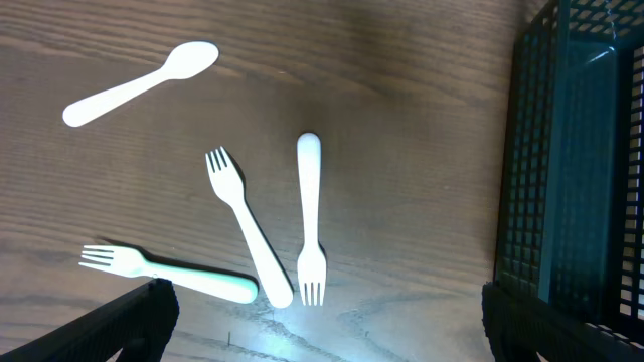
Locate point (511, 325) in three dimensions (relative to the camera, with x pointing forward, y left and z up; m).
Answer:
(0.079, -0.046, -0.035)

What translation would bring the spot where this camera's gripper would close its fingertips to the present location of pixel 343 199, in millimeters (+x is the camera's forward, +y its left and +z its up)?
(214, -19, 17)

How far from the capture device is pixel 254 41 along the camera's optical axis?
0.321m

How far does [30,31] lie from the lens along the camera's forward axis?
1.047 ft

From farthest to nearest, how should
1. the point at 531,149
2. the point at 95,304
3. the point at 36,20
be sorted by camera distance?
1. the point at 36,20
2. the point at 95,304
3. the point at 531,149

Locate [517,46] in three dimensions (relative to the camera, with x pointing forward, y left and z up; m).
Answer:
(0.315, -0.188, 0.131)

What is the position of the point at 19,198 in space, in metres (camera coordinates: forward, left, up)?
(0.306, 0.289, -0.016)

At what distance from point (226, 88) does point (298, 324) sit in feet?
0.764

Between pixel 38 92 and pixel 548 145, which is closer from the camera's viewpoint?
pixel 548 145

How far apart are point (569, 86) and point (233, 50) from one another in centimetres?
33.0

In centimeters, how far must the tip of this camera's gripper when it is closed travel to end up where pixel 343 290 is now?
21.9

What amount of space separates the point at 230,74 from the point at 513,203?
0.286m

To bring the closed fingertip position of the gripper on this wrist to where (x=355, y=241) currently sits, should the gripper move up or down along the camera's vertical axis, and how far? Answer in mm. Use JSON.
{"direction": "down", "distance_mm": 23}

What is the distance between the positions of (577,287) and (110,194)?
1.465 feet

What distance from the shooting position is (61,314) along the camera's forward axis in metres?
0.298

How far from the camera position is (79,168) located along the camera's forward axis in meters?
0.309

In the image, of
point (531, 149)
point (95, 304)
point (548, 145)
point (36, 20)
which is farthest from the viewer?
point (36, 20)

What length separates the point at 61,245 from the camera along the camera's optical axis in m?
0.303

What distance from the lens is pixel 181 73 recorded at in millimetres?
316

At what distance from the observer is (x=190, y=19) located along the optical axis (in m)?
0.322

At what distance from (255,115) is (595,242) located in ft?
1.128

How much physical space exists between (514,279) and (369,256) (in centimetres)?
12.0

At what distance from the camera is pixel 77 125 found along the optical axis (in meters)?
0.312

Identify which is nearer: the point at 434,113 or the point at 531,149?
the point at 531,149

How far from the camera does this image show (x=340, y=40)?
12.68 inches

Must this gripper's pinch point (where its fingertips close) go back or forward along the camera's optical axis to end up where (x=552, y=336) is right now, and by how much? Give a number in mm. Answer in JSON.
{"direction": "back", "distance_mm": 30}

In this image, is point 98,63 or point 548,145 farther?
point 98,63
